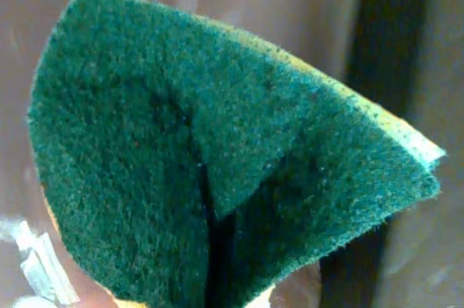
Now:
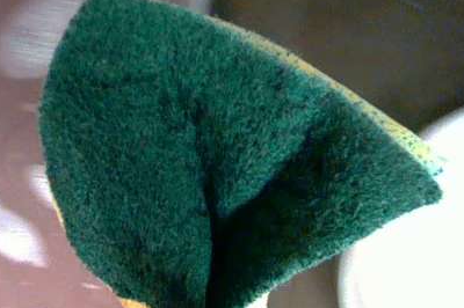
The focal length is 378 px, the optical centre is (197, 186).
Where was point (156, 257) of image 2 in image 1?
moved
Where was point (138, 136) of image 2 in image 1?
moved
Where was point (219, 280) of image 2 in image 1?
on the gripper
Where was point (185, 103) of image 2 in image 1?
moved
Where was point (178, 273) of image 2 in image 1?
moved
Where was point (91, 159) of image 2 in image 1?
moved
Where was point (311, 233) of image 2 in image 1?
on the gripper
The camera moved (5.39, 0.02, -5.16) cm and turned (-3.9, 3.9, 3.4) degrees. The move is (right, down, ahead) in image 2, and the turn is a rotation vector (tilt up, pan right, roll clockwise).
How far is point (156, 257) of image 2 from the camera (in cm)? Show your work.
Same point in image 1: it moved, so can't triangulate
Estimated depth: about 7.9 cm
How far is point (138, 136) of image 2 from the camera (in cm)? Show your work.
Same point in image 1: it moved, so can't triangulate
Estimated depth: about 8.0 cm
